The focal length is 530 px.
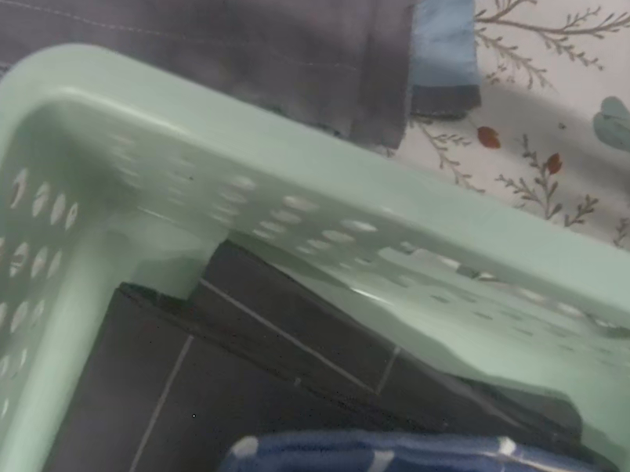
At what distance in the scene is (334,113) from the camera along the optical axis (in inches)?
7.02

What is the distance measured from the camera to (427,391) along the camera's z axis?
18.7 cm

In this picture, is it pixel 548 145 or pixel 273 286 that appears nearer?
pixel 273 286

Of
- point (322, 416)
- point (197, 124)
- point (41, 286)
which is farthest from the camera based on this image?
point (322, 416)

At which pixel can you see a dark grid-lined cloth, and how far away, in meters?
(132,408), 0.157 meters

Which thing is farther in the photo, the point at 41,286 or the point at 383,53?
the point at 383,53

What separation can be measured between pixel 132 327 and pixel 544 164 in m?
0.17

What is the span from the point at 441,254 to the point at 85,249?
0.390 ft

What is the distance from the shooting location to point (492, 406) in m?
0.20

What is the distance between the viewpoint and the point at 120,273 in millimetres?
179

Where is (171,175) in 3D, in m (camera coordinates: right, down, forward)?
(-0.039, -0.015, 0.136)

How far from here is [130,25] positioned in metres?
0.17

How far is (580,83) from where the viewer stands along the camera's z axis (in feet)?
0.75

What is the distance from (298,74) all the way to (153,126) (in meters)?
0.08

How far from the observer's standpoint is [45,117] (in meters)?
0.10

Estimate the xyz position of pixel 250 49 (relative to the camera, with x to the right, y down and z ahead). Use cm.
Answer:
(-2.3, -5.9, 17.5)

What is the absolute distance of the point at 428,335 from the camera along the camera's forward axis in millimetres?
205

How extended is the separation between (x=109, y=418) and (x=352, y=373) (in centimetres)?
8.0
